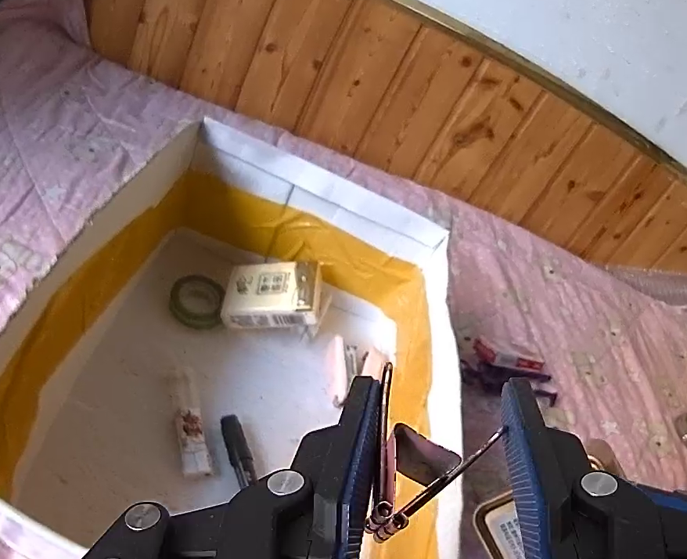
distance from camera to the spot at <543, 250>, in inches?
27.1
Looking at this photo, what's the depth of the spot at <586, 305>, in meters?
0.629
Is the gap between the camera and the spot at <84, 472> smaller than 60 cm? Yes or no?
Yes.
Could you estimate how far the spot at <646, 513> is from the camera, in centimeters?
6.1
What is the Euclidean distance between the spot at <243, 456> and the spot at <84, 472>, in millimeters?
108
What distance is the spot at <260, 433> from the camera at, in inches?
12.9
